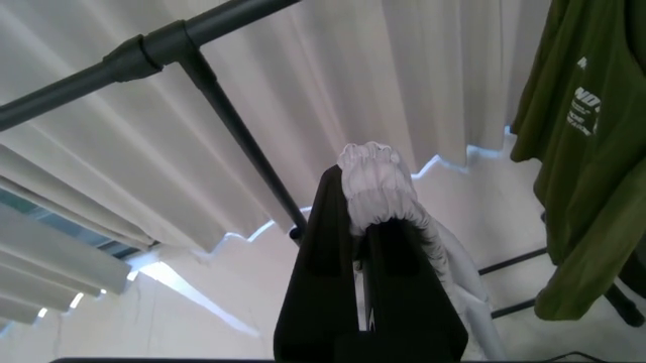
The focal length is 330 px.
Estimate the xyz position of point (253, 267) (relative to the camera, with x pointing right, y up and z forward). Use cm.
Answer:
(-30.6, -38.5, 149.0)

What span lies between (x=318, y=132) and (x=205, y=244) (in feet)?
2.61

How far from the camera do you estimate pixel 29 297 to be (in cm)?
154.3

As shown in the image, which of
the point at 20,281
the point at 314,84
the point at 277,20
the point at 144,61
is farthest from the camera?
the point at 20,281

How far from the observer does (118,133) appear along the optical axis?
106.9 cm

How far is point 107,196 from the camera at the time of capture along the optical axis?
1275mm

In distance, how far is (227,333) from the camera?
1346mm

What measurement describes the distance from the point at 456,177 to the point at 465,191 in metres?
0.08

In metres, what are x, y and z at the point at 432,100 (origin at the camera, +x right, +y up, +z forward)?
(0.416, 0.310, 1.237)

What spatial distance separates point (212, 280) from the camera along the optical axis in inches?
59.64

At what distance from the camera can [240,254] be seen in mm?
1550

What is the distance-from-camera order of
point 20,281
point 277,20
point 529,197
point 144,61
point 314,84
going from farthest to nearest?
1. point 20,281
2. point 529,197
3. point 314,84
4. point 277,20
5. point 144,61

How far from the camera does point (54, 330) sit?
5.350 ft

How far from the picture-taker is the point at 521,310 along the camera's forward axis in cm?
106.4

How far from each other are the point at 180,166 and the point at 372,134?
29.09 inches

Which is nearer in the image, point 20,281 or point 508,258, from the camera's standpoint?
point 508,258

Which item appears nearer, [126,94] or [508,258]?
[126,94]

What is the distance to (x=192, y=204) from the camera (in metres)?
1.41

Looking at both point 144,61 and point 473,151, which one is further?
point 473,151

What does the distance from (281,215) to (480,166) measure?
904 mm

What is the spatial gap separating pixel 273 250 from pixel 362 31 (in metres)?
0.99

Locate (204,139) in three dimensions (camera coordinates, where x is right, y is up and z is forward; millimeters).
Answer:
(-404, 148, 1133)

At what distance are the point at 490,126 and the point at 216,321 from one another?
4.597ft
